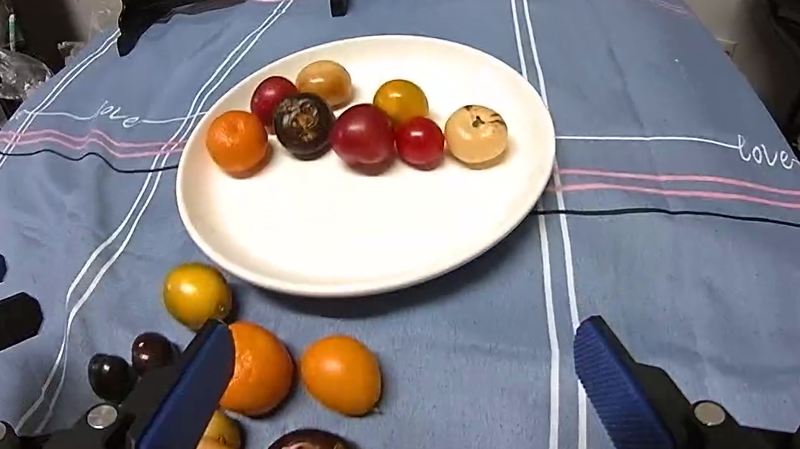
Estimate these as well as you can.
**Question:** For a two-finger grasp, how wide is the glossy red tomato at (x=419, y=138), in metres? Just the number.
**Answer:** 0.032

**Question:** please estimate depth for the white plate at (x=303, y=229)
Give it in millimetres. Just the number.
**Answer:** 271

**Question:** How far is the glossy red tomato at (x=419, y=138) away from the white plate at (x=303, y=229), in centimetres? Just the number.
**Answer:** 9.4

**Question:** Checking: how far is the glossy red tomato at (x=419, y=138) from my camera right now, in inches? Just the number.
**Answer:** 11.2

